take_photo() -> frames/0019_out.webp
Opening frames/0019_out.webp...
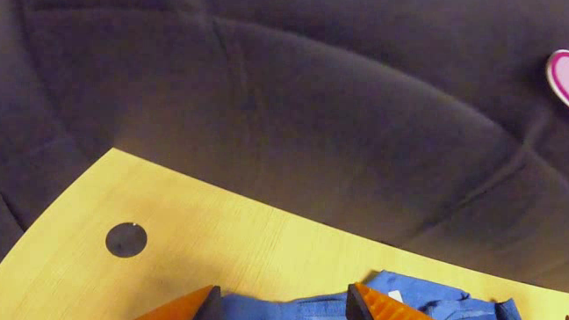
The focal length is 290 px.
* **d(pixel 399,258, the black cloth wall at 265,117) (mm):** 307
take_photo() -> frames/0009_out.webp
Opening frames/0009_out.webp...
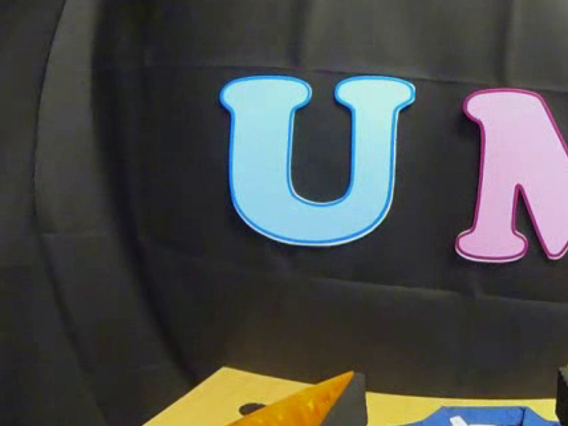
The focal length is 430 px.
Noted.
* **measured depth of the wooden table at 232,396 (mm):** 768
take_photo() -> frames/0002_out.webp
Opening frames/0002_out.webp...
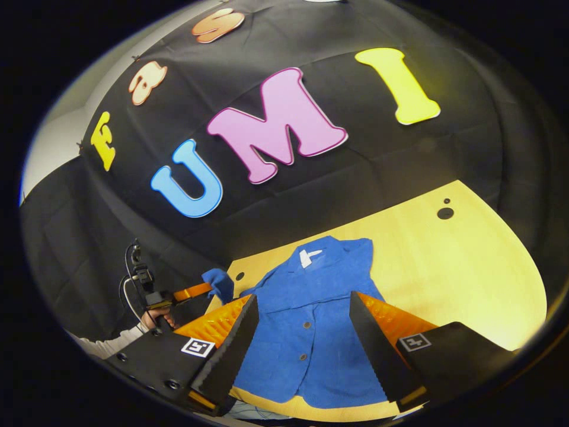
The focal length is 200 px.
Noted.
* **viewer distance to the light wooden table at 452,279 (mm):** 272
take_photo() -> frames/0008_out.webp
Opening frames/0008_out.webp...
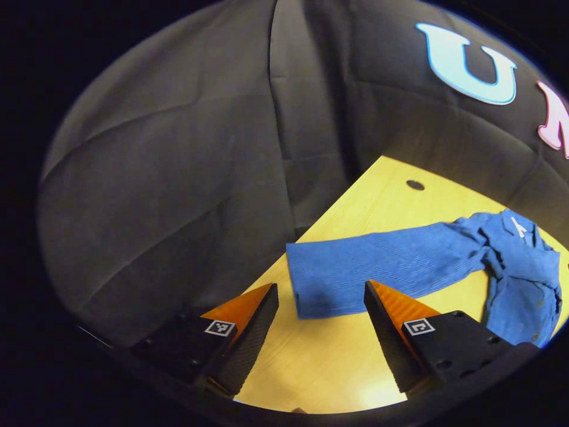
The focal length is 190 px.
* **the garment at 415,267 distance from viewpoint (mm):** 236
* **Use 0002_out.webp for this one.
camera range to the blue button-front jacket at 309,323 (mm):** 406
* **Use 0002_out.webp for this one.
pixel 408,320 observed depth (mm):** 79
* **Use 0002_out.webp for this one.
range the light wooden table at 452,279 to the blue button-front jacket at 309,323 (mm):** 369
